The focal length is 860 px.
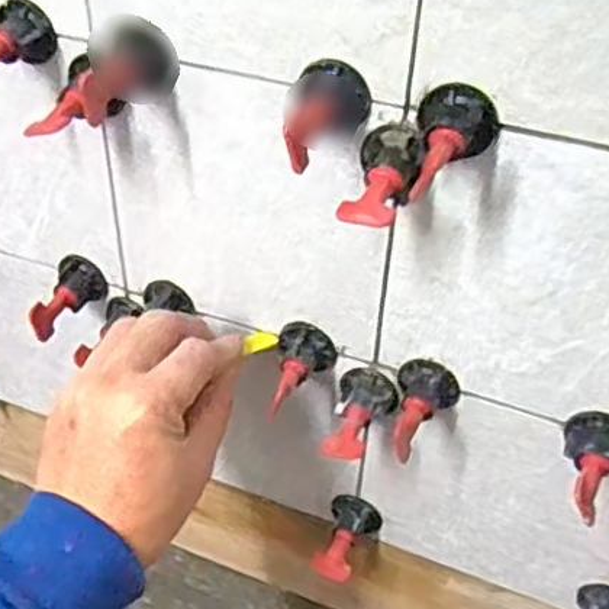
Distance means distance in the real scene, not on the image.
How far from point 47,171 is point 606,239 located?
0.935 ft

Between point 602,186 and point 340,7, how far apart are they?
0.124 m

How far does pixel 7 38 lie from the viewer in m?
0.391

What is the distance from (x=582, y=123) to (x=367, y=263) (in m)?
0.120

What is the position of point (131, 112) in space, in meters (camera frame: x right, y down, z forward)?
(-0.084, -0.093, 0.413)

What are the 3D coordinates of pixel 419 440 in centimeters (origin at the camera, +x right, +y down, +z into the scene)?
(6.3, 7.5, 48.4)

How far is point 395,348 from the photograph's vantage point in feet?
1.464

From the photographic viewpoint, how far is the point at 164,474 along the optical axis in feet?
1.244

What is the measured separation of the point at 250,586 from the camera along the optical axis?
28.09 inches

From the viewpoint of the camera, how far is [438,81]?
345 millimetres

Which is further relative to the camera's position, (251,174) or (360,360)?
(360,360)

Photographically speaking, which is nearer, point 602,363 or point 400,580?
point 602,363

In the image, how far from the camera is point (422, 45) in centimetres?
33.9

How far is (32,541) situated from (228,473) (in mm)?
214

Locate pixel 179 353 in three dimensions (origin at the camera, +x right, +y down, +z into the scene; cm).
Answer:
(-5.9, 2.3, 40.5)

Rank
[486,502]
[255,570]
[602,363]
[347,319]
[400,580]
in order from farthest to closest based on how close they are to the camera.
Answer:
[255,570] → [400,580] → [486,502] → [347,319] → [602,363]

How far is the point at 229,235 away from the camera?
441mm

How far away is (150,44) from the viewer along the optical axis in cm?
38.2

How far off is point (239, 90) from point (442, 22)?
0.097 metres

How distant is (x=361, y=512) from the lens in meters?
0.535

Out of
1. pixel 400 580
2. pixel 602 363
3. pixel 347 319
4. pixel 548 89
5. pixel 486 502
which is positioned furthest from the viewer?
pixel 400 580

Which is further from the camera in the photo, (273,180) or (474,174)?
(273,180)

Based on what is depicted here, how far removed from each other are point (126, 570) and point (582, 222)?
0.246m
